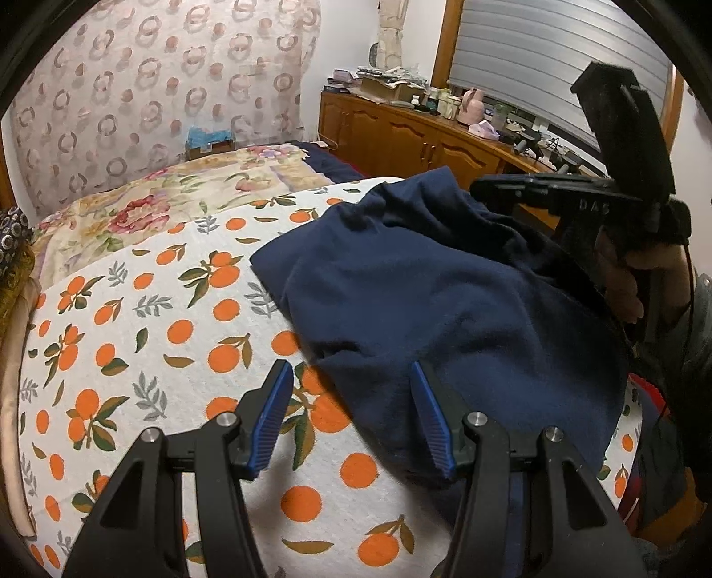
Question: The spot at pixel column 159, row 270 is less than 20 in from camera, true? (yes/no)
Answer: Yes

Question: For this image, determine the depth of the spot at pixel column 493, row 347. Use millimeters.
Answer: 157 mm

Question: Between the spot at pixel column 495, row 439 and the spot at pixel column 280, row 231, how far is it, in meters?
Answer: 0.250 m

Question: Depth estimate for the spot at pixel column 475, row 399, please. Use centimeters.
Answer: 13.4 cm

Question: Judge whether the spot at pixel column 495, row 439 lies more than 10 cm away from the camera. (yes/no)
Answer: No

